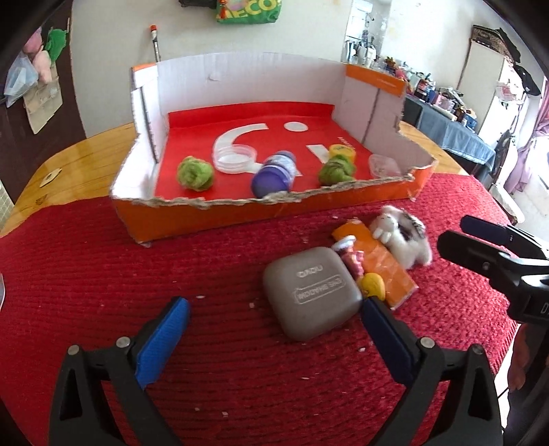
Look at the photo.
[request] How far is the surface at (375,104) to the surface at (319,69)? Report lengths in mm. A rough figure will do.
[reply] roughly 100 mm
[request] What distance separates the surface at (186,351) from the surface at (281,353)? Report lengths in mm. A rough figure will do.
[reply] 50 mm
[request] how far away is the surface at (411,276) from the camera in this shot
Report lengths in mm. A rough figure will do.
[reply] The depth is 132 mm.
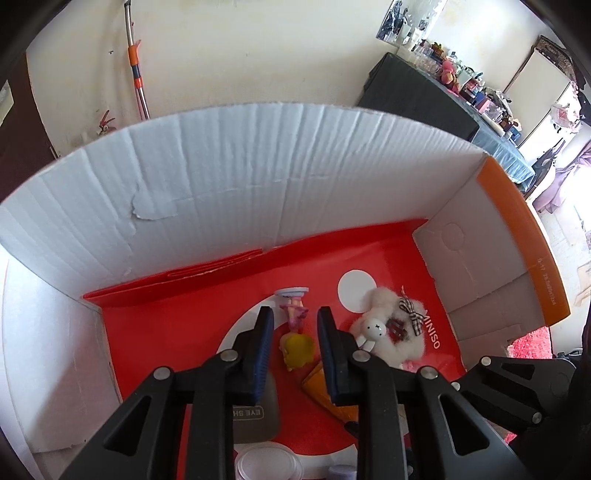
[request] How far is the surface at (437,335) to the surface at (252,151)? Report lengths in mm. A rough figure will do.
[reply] roughly 183 mm
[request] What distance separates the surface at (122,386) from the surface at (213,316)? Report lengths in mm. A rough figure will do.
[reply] 81 mm
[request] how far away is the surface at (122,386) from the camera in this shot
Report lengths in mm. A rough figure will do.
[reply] The depth is 92 mm.
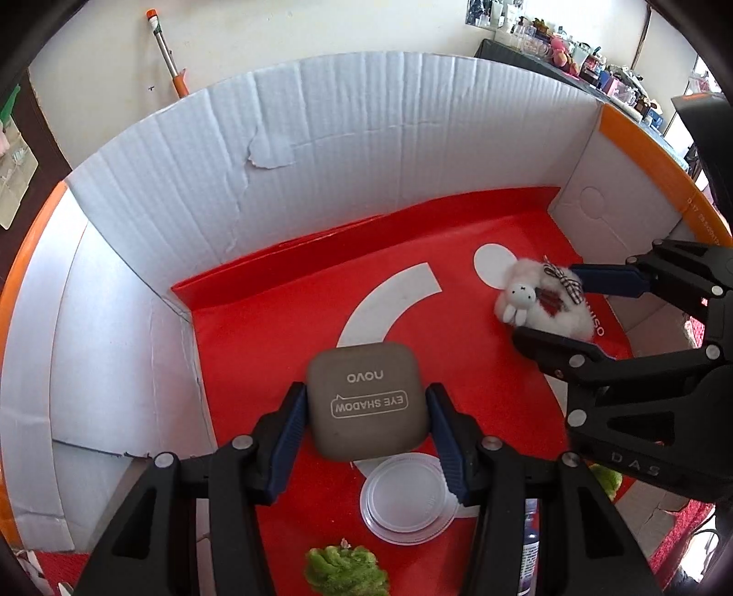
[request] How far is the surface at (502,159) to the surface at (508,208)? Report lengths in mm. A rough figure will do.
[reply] roughly 43 mm
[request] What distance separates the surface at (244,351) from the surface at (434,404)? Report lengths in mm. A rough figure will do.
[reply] 92 mm
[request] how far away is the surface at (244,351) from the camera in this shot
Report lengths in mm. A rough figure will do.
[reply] The depth is 129 mm.
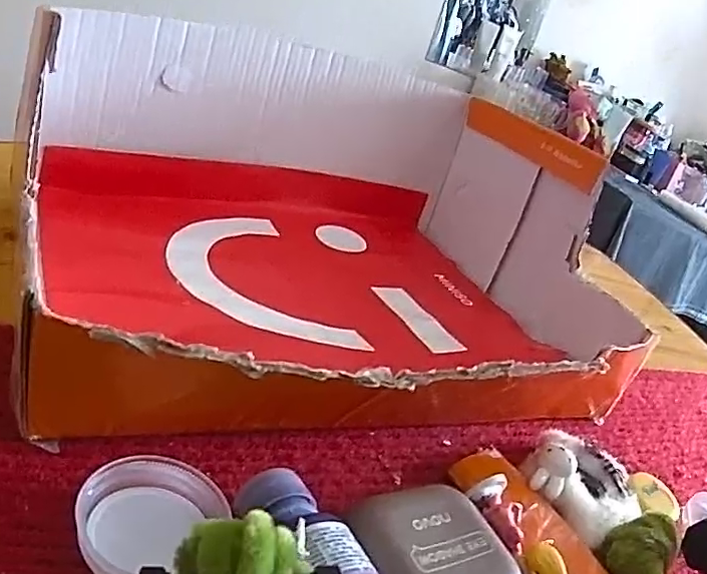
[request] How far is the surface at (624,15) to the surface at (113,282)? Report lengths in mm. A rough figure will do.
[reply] roughly 1796 mm
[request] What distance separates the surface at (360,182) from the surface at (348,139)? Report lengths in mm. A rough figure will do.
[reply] 31 mm
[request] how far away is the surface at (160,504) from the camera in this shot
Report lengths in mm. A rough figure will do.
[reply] The depth is 152 mm.
